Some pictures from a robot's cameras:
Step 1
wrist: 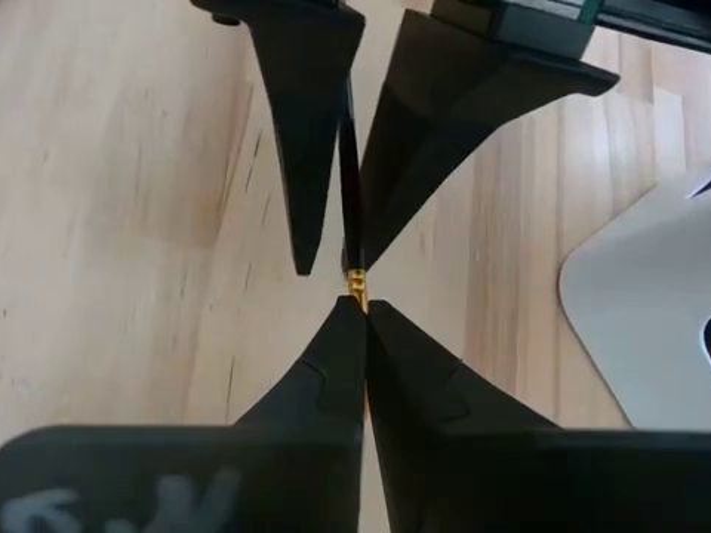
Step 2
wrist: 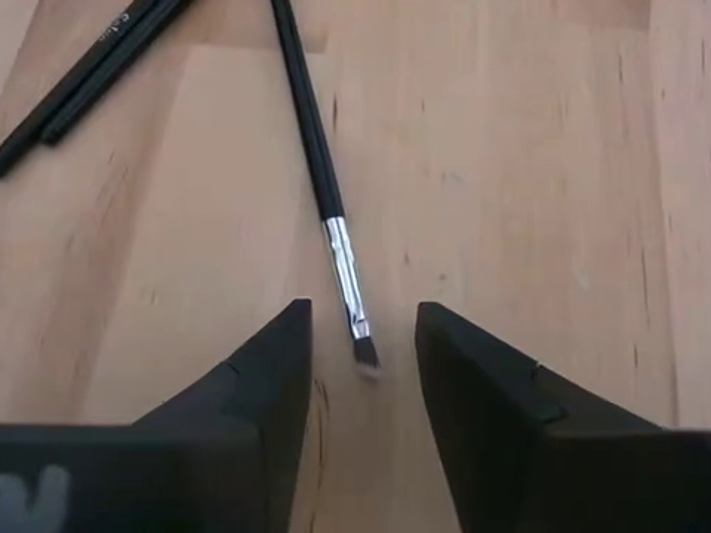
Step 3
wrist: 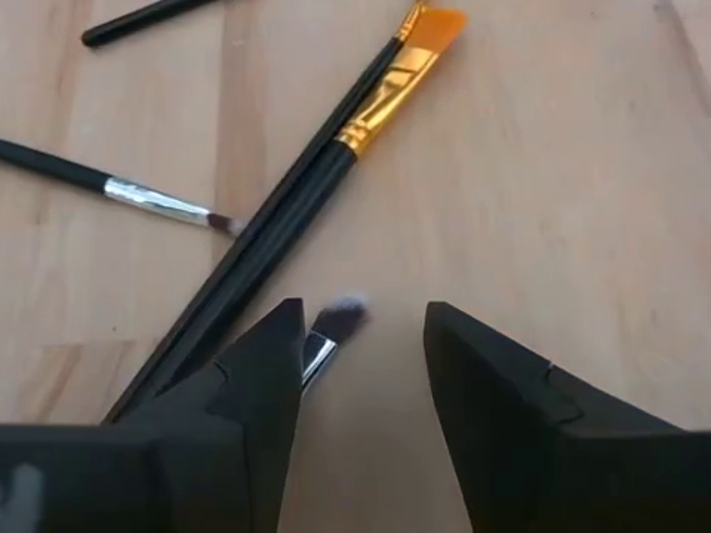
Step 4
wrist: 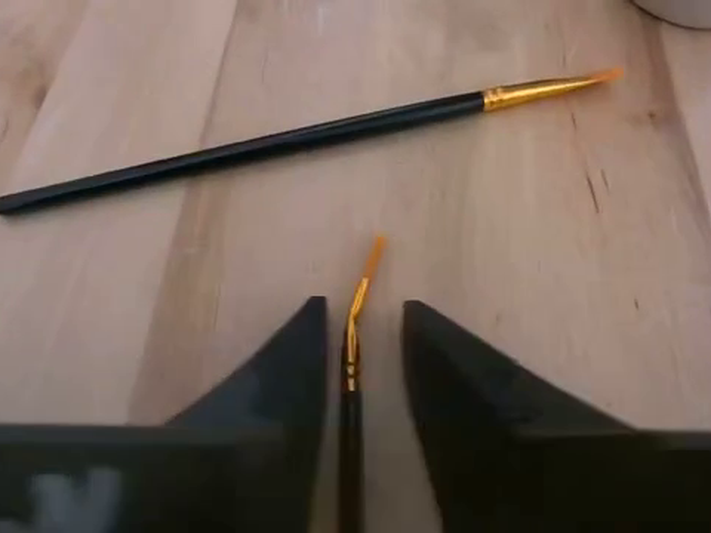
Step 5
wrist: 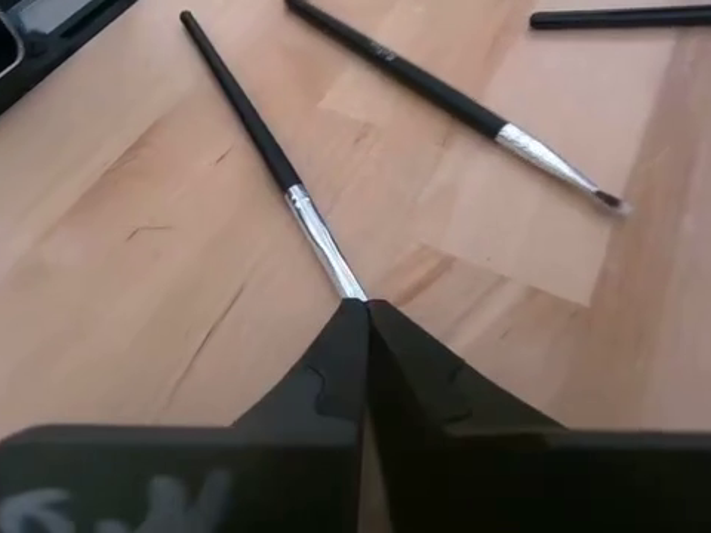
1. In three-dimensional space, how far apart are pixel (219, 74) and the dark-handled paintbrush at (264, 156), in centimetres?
3.9 cm
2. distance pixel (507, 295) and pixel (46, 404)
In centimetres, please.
10.5 cm
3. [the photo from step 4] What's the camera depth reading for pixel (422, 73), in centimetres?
13.0 cm
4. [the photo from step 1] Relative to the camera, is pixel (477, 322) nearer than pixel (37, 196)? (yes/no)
no
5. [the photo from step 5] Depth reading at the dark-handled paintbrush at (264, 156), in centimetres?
13.2 cm
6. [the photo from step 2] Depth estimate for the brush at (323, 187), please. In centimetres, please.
12.3 cm
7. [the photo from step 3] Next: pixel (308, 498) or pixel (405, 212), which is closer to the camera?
pixel (308, 498)
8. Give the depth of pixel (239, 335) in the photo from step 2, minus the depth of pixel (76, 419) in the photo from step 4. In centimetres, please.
2.6 cm
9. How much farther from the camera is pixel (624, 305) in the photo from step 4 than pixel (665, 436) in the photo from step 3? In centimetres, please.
6.5 cm
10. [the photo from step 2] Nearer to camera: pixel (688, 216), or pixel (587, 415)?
pixel (587, 415)
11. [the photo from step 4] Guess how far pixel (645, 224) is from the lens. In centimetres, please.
12.0 cm
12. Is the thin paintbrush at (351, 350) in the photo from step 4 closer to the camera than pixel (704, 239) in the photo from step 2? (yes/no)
yes
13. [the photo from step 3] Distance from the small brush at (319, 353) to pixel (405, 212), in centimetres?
4.2 cm
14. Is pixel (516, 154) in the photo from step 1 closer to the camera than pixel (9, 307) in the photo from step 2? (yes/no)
no
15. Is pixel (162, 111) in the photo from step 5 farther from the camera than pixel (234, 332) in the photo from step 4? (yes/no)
yes
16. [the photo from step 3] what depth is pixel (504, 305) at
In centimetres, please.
11.4 cm
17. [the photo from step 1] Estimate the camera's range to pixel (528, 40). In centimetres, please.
10.4 cm
